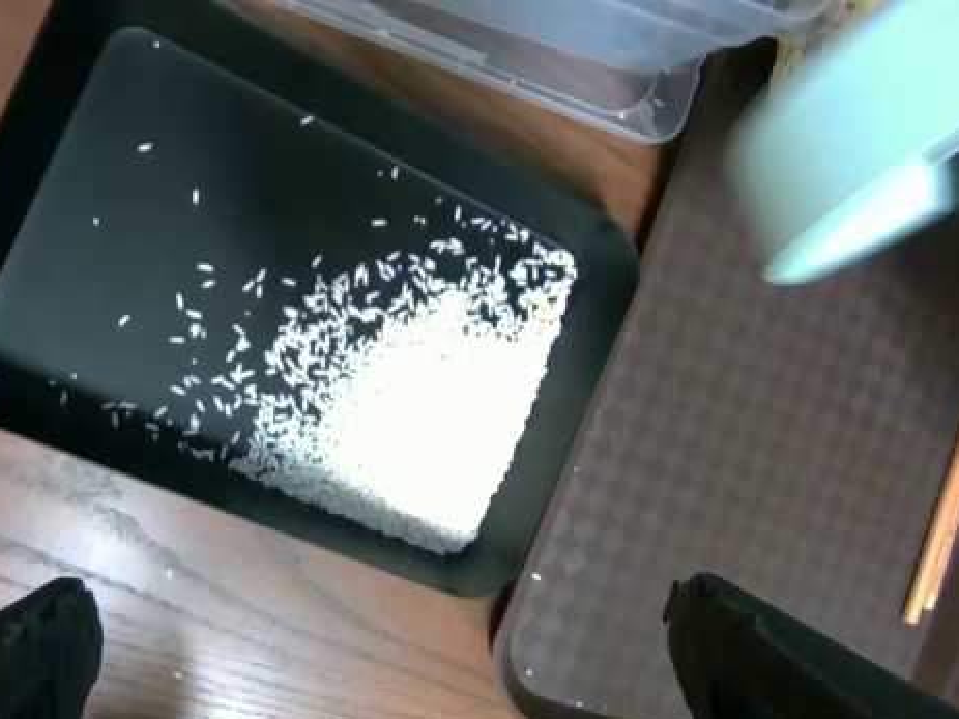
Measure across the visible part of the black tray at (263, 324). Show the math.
True size ≈ 20.3 cm
Opposite edges: (193, 498), (360, 87)
Size in the image = √((360 - 193)² + (498 - 87)²) = 444 px
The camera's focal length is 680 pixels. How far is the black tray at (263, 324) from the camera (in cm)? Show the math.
Depth = focal length × true size / size in the image = 680 × 20.3 / 444 = 31.1 cm
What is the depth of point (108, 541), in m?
0.31
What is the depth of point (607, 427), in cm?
35.6
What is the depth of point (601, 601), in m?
0.36
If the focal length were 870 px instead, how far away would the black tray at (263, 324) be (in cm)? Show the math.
Depth = focal length × true size / size in the image = 870 × 20.3 / 444 = 39.8 cm
